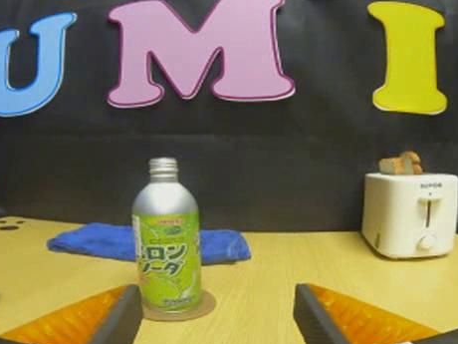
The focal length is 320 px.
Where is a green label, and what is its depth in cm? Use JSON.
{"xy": [167, 234], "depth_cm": 28.3}
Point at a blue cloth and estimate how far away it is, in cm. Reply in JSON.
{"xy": [101, 239], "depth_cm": 53.9}
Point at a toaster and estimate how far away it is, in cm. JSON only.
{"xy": [410, 199], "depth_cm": 39.8}
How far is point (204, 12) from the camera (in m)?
0.57
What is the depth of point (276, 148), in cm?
60.8
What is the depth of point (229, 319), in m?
0.30
